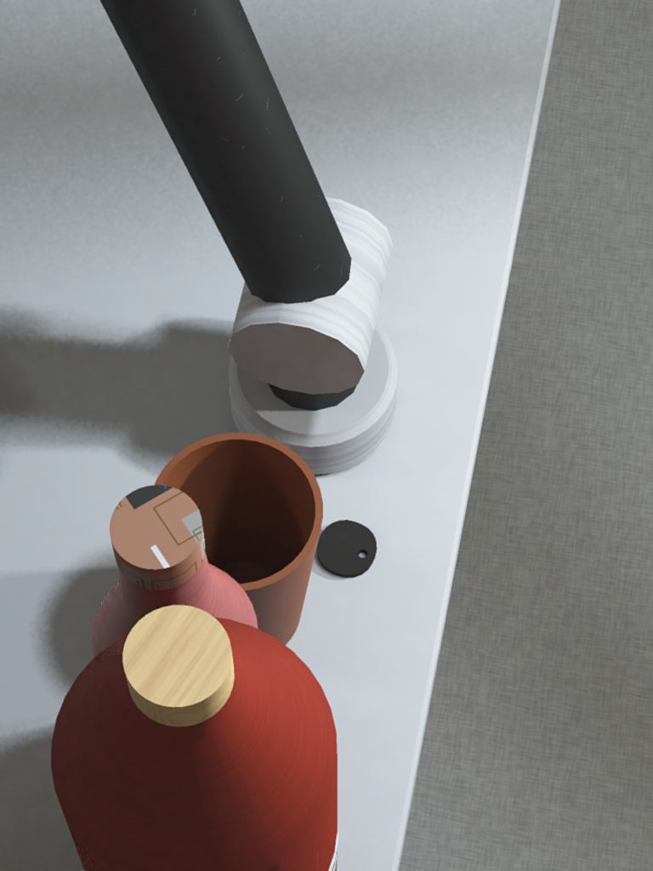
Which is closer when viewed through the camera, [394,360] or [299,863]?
[299,863]

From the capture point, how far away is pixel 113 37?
42.84 inches

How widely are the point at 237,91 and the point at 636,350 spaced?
1157 millimetres

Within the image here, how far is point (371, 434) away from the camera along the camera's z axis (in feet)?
3.16

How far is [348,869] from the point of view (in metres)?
0.90

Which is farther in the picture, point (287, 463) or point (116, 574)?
point (116, 574)

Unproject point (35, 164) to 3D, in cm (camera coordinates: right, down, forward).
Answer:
(-13.9, -12.9, 105.4)

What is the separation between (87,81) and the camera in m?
1.08

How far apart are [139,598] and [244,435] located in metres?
0.15

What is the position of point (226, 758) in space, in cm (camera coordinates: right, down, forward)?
(-2.9, 9.2, 63.2)

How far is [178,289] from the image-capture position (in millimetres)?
1023

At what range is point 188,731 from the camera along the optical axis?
61.9 centimetres

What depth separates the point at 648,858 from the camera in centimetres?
168.5

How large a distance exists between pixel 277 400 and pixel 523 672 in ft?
2.77

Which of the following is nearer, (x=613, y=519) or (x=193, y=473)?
(x=193, y=473)

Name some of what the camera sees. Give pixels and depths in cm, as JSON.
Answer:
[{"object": "bottle", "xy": [197, 752], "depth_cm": 62.7}, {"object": "cup", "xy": [255, 519], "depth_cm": 92.5}]

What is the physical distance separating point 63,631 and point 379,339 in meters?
0.19

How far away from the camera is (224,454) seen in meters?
0.88
